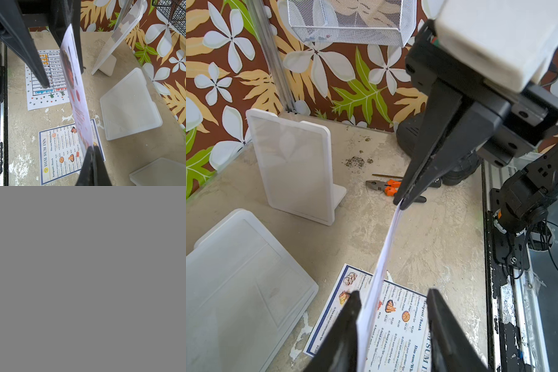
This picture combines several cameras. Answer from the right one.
Input: Can you tell me whether the spot at (428, 43) or the upright white stand at pixel (293, 167) is closer to the camera? Tell me briefly.
Output: The spot at (428, 43), by the look of it.
Input: Along the viewing direction, how far away is the spot at (219, 112)? Tell me briefly.
Output: About 62.2 centimeters.
Input: Depth ordering question: the spot at (229, 333) in front of the spot at (245, 156) relative to the camera?
Output: Yes.
Input: Figure out the depth difference between the spot at (220, 97) and the closer spot at (289, 158)
Tell me briefly.
Output: Looks like 17.7 centimeters.
Input: Give the depth of the spot at (422, 326) relative to the camera. Answer in a sentence.
Output: Its depth is about 36.7 centimeters.
